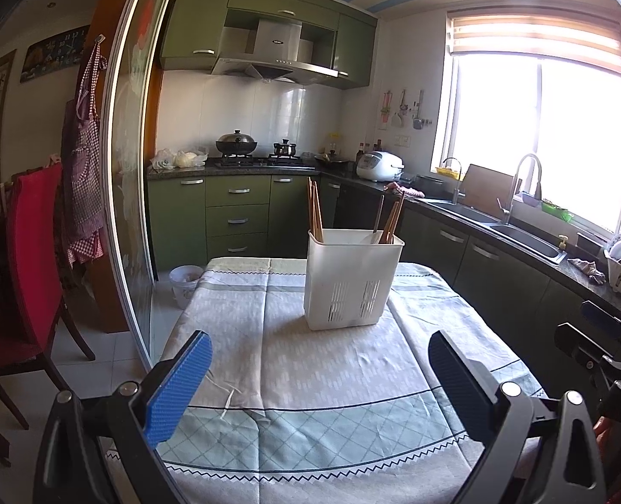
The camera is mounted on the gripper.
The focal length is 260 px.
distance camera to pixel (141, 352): 35 in
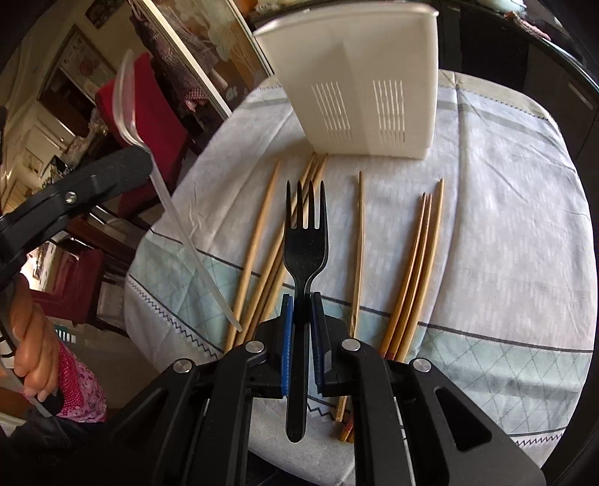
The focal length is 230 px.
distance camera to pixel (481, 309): 5 in
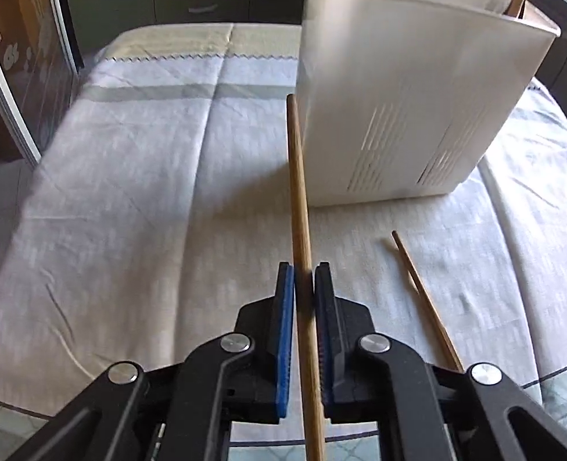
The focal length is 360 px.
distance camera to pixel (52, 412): 6 in
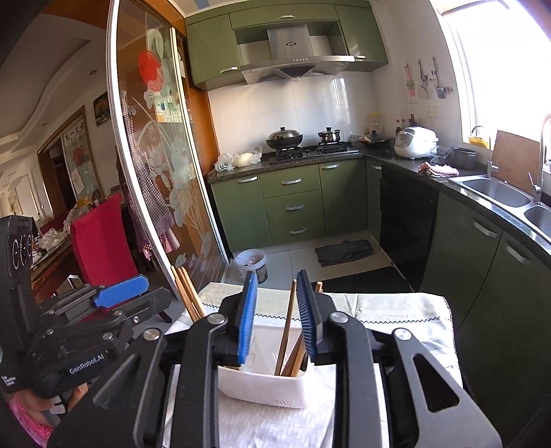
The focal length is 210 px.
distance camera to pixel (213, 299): 19 in
